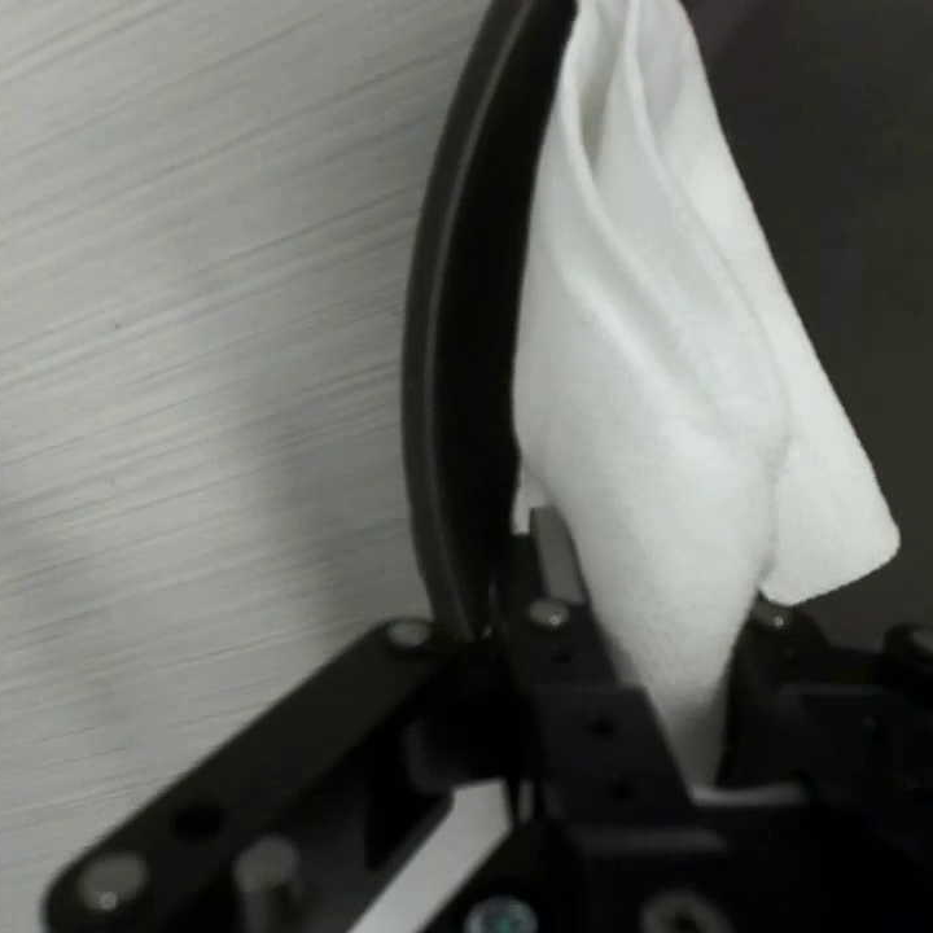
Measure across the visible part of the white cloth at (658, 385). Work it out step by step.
Actual size ≈ 5.0 cm
Edges: (517, 444), (802, 327)
Size in pixels = √((802 - 517)² + (444 - 327)²) = 308 px
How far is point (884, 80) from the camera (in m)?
0.194
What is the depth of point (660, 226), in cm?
13.5
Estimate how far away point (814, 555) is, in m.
0.161
